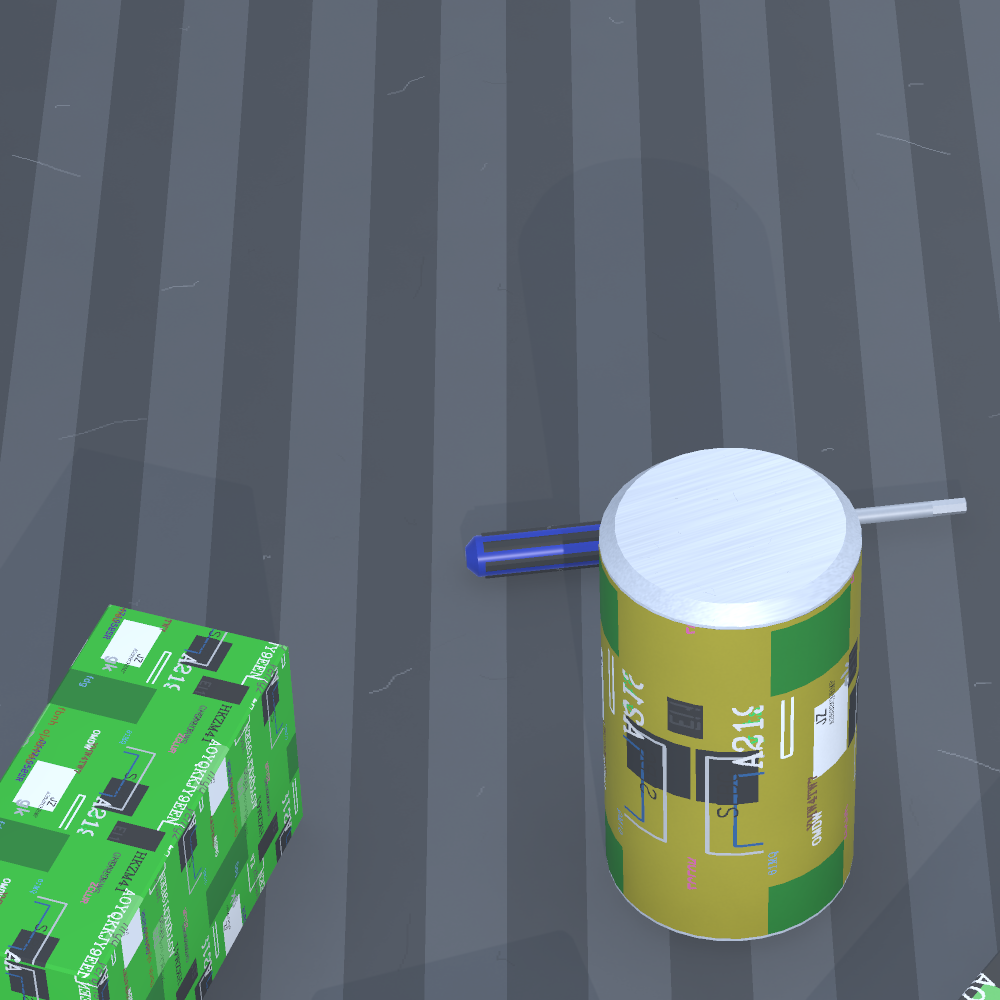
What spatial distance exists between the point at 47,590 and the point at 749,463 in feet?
0.816

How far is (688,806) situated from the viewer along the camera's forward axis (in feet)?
3.825

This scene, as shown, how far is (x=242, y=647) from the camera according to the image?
1.196 metres

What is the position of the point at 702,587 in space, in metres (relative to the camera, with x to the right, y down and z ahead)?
(0.050, 0.022, 1.125)

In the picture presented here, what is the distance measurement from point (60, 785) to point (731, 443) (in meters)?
0.275

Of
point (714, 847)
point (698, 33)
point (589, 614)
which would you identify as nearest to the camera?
point (714, 847)

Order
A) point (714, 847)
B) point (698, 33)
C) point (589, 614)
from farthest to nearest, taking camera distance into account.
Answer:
point (698, 33), point (589, 614), point (714, 847)

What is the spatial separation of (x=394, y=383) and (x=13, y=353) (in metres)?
0.118

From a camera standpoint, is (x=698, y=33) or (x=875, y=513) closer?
(x=875, y=513)

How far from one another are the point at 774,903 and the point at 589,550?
152 mm

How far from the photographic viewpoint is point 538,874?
48.12 inches

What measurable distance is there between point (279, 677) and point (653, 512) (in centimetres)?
11.7

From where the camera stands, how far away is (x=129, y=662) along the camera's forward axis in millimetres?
1193

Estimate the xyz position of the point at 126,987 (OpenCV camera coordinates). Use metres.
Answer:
(-0.093, 0.121, 1.134)

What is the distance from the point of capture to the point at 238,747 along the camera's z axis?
3.859 ft

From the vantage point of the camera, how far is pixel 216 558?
1.319 m

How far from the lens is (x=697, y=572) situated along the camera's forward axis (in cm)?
112.9

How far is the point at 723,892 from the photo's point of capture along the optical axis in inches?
46.63

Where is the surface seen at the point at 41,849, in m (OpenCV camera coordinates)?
(-0.115, 0.088, 1.144)

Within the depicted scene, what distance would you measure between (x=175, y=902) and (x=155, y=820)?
22 millimetres

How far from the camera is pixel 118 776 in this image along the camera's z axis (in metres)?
1.163
